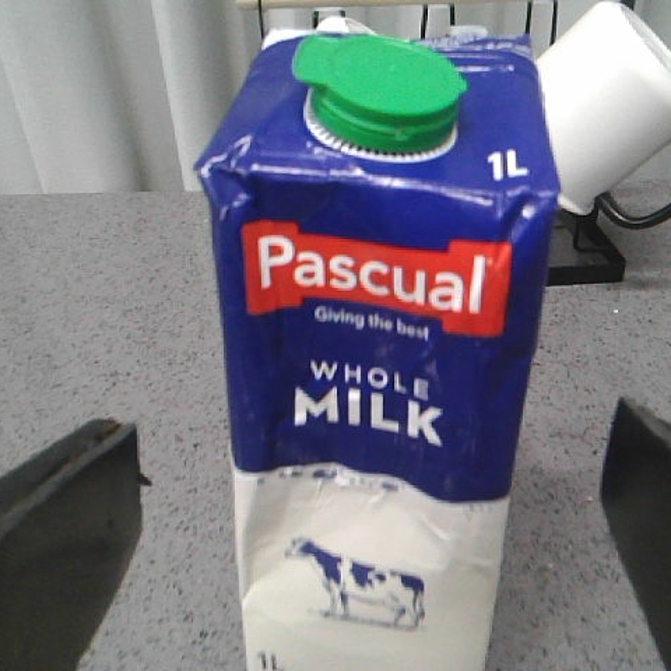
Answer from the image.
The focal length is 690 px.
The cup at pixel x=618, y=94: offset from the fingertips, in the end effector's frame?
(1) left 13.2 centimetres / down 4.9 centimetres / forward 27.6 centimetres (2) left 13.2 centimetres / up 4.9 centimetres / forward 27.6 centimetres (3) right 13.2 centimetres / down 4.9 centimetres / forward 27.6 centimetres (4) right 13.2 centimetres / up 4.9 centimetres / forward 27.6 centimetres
4
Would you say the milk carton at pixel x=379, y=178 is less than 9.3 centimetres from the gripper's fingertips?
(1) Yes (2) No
1
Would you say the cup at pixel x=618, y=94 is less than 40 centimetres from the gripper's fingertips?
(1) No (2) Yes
2
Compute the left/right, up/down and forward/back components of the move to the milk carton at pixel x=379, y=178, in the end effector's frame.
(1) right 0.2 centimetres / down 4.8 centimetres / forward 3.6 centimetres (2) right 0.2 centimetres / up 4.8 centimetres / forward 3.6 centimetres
2
